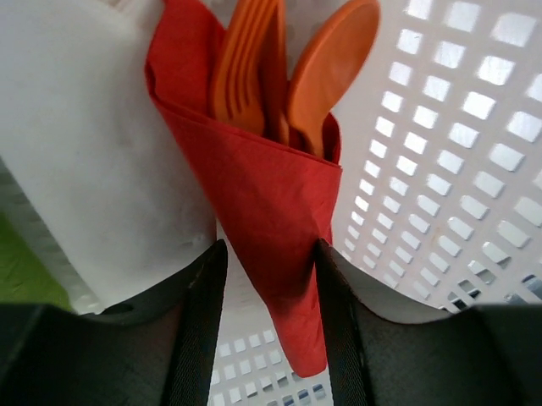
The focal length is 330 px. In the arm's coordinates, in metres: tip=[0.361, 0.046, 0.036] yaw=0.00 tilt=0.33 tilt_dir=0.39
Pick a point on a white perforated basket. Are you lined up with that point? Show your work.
White perforated basket: pixel (467, 63)
Spot straight below the gripper: (269, 244)
Gap right in the picture: about 0.054 m
Gap up in the picture: about 0.081 m
Picture right, in the arm's axes = (cos(yaw), sin(yaw)) = (cos(0.00), sin(0.00)) = (1.000, 0.000)
Picture up, in the arm's axes = (-sin(yaw), cos(yaw)) = (0.000, 1.000)
Move = gap right * picture right + gap up * picture up = 0.054 * (1.000, 0.000) + 0.081 * (0.000, 1.000) = (0.054, 0.081) m
Goal = tip + move = (0.361, 0.046) + (0.054, 0.081) = (0.415, 0.127) m
Distance to move = sqrt(0.054^2 + 0.081^2) = 0.097 m
Lined up (within 0.02 m)? 0.097 >= 0.02, so no
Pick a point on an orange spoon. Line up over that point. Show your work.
Orange spoon: pixel (334, 57)
Spot straight below the gripper: (269, 244)
Gap right in the picture: about 0.018 m
Gap up in the picture: about 0.082 m
Picture right, in the arm's axes = (cos(yaw), sin(yaw)) = (cos(0.00), sin(0.00)) = (1.000, 0.000)
Picture up, in the arm's axes = (-sin(yaw), cos(yaw)) = (0.000, 1.000)
Move = gap right * picture right + gap up * picture up = 0.018 * (1.000, 0.000) + 0.082 * (0.000, 1.000) = (0.018, 0.082) m
Goal = tip + move = (0.361, 0.046) + (0.018, 0.082) = (0.379, 0.128) m
Distance to move = sqrt(0.018^2 + 0.082^2) = 0.084 m
Lined up before moving (within 0.02 m)? 0.084 >= 0.02, so no
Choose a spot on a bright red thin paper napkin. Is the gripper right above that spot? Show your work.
Bright red thin paper napkin: pixel (272, 194)
Spot straight below the gripper: (269, 244)
Gap right in the picture: about -0.004 m
Gap up in the picture: about 0.047 m
Picture right, in the arm's axes = (cos(yaw), sin(yaw)) = (cos(0.00), sin(0.00)) = (1.000, 0.000)
Picture up, in the arm's axes = (-sin(yaw), cos(yaw)) = (0.000, 1.000)
Move = gap right * picture right + gap up * picture up = -0.004 * (1.000, 0.000) + 0.047 * (0.000, 1.000) = (-0.004, 0.047) m
Goal = tip + move = (0.361, 0.046) + (-0.004, 0.047) = (0.357, 0.093) m
Distance to move = sqrt((-0.004)^2 + 0.047^2) = 0.047 m
Lined up (within 0.02 m)? 0.047 >= 0.02, so no
